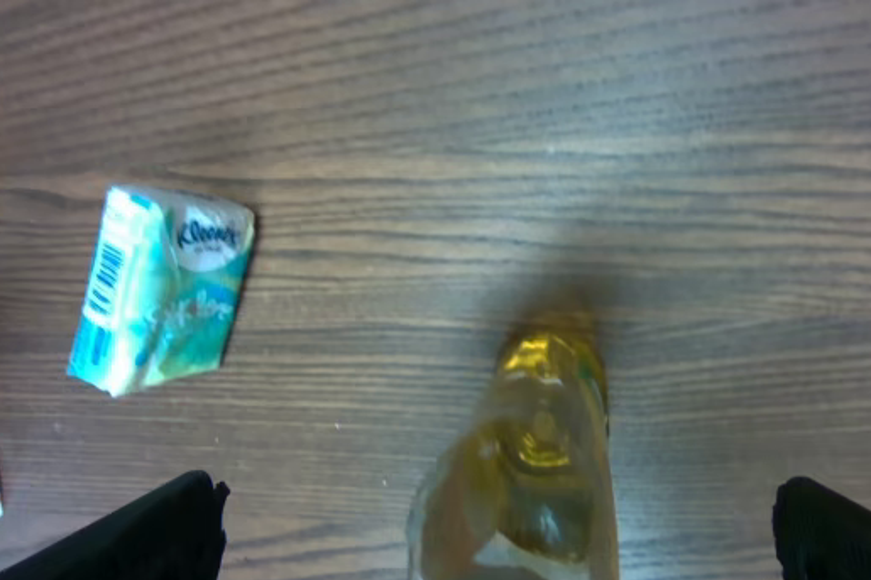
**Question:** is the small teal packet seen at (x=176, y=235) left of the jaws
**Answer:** yes

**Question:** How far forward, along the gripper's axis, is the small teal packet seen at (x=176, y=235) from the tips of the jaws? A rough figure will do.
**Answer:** 11 centimeters in the pointing direction.

